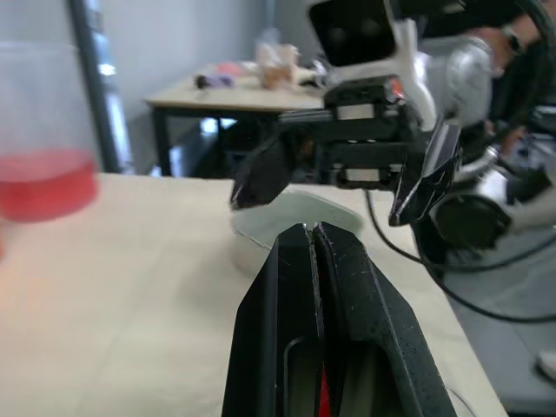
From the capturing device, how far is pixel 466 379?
33.4 centimetres

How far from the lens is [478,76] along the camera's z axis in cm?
26.2

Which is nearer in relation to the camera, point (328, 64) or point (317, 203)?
point (328, 64)

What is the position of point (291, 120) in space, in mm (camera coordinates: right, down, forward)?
(5, -49, 190)

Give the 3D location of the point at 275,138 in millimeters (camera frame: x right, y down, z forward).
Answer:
(-3, -39, 190)

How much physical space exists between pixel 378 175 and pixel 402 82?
0.048 metres

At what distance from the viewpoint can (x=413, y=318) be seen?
2.58 inches

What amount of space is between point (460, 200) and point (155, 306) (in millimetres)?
347

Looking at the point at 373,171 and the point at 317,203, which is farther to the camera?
the point at 317,203

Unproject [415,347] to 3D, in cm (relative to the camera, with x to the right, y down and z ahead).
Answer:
(2.3, 2.4, 6.0)

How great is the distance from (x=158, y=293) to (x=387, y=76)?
36.4 cm

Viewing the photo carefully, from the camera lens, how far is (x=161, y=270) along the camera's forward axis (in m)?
0.460

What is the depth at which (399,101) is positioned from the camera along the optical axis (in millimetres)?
174

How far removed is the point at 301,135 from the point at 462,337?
0.318 meters

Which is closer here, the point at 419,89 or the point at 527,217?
the point at 419,89

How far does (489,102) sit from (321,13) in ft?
0.641

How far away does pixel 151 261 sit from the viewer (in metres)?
0.478

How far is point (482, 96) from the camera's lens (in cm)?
27.4

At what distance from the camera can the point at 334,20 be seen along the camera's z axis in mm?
166

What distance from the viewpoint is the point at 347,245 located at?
0.077 meters

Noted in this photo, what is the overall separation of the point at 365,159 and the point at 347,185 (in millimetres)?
18

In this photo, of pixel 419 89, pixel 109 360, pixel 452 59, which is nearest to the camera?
pixel 419 89

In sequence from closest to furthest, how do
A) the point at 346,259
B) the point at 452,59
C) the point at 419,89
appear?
the point at 346,259, the point at 419,89, the point at 452,59
